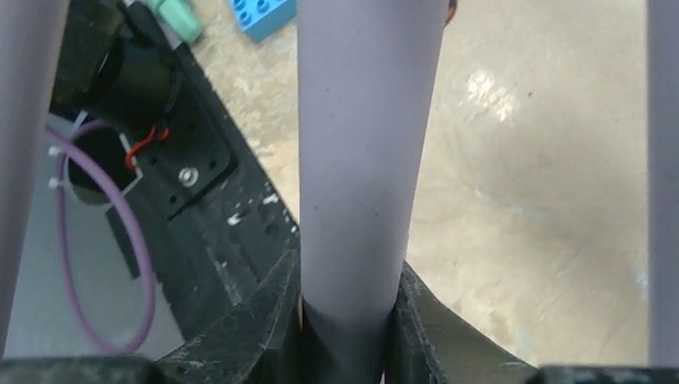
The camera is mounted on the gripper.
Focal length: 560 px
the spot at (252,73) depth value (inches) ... 16.6
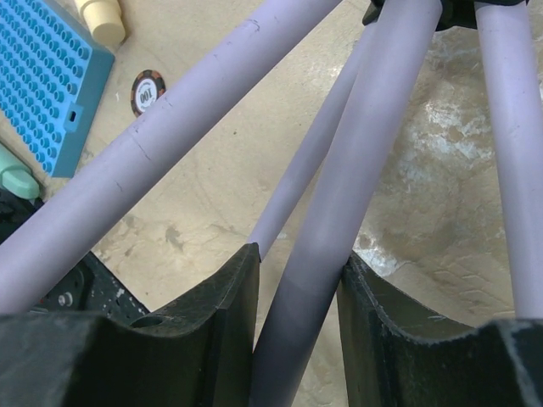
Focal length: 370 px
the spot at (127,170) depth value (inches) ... 3.3
